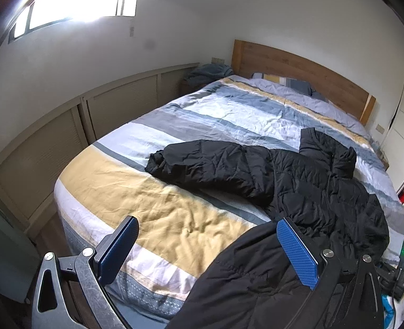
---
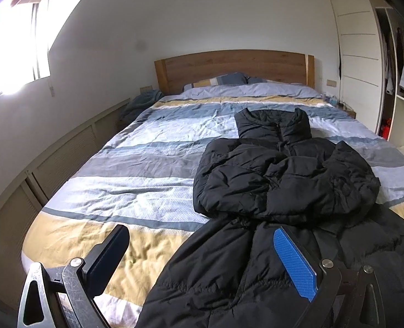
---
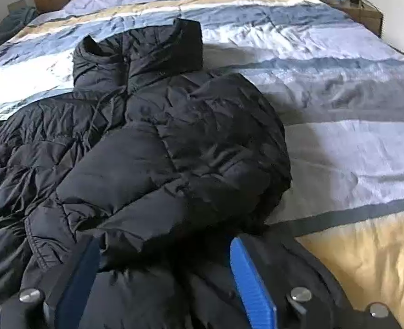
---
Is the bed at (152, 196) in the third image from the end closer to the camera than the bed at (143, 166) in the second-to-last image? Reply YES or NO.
YES
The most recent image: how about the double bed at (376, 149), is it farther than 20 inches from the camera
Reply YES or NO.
NO
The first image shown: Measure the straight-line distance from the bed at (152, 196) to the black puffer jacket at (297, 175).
16.7 inches
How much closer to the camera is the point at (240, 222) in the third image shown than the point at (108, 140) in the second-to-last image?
51.0 inches
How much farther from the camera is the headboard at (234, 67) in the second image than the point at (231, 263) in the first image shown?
54.0 inches
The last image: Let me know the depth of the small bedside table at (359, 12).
54.7 inches
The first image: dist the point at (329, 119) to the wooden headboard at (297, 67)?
27.5 inches
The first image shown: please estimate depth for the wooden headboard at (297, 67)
51.9 inches
